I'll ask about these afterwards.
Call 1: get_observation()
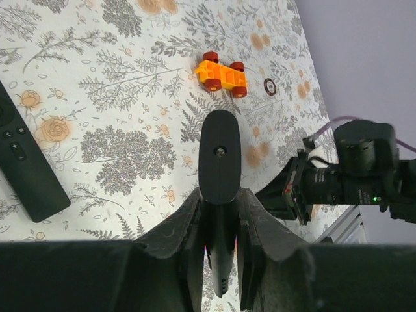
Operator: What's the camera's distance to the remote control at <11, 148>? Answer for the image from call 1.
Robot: 0.287 m.
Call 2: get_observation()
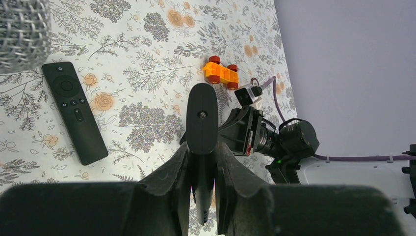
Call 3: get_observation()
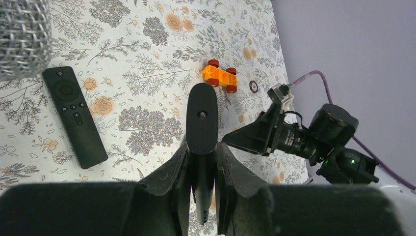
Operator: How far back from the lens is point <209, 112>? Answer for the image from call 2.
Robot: 0.099 m.
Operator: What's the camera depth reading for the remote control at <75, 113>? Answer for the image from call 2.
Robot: 0.300 m.
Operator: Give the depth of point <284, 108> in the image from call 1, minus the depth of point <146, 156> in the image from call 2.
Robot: 0.260 m.
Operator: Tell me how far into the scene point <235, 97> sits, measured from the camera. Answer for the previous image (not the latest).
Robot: 0.570 m.
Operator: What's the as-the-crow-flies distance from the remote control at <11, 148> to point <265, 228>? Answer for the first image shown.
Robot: 0.291 m.
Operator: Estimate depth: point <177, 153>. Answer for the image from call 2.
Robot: 0.116 m.
